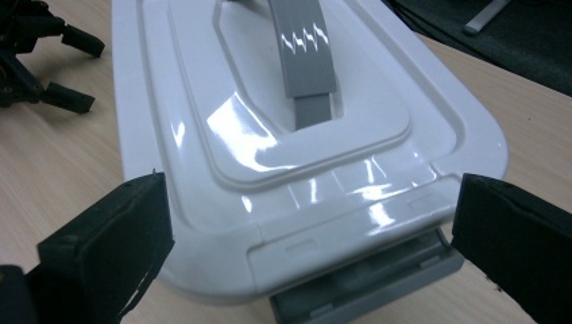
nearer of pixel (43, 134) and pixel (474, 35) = pixel (43, 134)
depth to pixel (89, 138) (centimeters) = 30.1
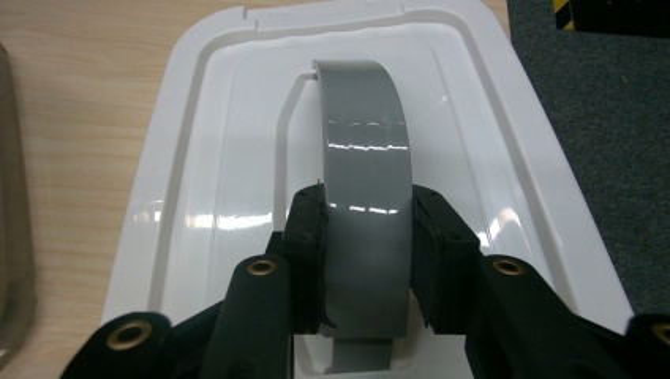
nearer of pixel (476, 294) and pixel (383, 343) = pixel (476, 294)
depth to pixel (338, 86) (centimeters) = 12.2
